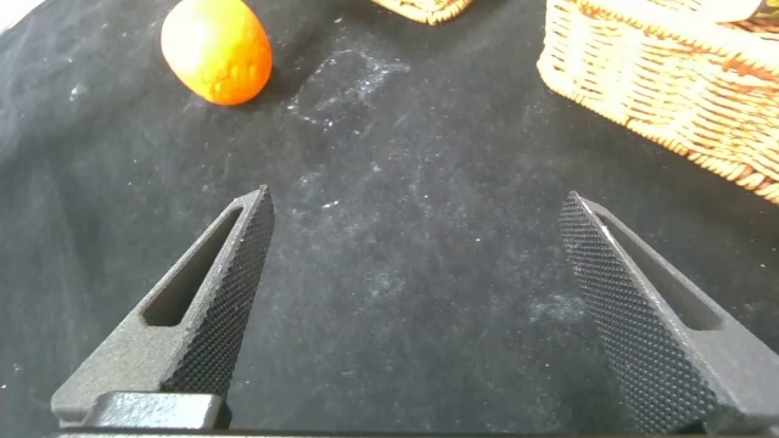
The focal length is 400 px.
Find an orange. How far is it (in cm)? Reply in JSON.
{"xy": [214, 38], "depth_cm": 27.0}
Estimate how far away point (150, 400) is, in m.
0.068
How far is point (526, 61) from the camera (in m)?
0.250
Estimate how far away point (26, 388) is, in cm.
25.9
